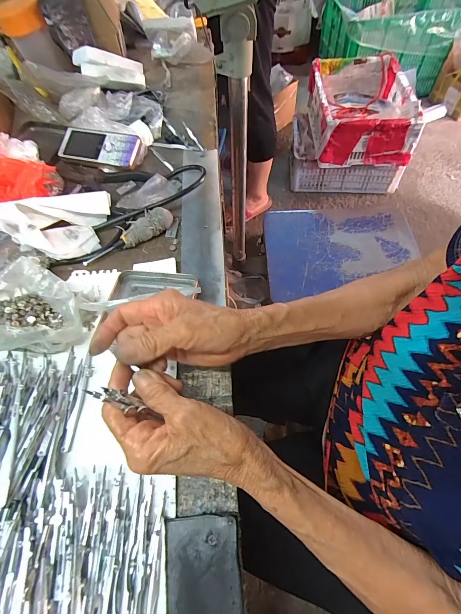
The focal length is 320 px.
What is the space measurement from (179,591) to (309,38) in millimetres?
2623

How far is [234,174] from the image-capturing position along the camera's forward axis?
81.0 centimetres

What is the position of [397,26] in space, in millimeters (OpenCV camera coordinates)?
(752, -1266, 1426)

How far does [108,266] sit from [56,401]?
0.559 feet

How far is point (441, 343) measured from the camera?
235 mm

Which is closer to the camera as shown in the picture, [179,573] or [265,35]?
[179,573]

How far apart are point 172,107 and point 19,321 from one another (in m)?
0.46

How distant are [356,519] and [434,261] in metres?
0.23

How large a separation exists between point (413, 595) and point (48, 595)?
0.24 m

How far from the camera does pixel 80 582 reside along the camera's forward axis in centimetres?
22.3

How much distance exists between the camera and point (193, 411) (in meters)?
0.21

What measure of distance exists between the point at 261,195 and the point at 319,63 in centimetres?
60.1

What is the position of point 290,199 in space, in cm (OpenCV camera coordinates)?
(26.9, -47.8, 140.8)

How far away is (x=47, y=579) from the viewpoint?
223 mm

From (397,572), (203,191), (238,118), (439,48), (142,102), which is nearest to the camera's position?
(397,572)

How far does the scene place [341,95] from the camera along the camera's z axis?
134.9 cm

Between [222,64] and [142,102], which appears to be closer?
[142,102]

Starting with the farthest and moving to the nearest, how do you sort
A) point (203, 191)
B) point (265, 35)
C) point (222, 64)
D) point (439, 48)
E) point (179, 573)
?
point (439, 48) > point (265, 35) > point (222, 64) > point (203, 191) > point (179, 573)

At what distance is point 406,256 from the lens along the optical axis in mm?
1046

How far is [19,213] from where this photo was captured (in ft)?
1.17

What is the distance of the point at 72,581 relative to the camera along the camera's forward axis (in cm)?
22.2

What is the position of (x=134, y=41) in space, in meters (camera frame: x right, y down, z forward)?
(-0.226, -0.623, 0.742)

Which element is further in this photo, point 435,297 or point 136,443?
point 435,297
